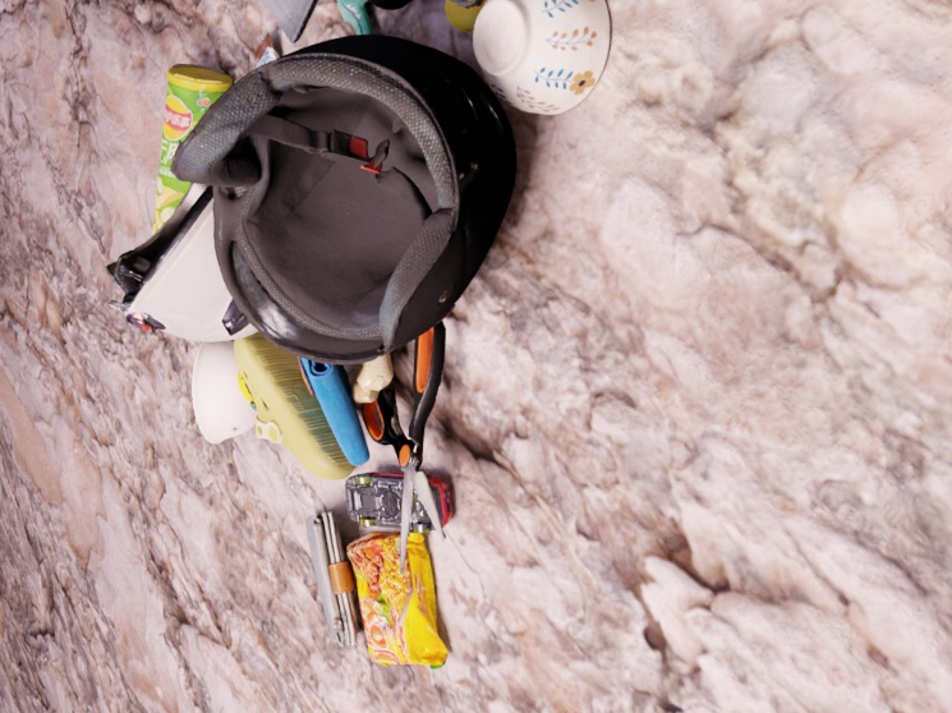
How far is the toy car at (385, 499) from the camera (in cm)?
107.8
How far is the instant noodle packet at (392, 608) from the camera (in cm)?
110.5
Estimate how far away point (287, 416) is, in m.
1.136
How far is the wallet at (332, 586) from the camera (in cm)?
116.8
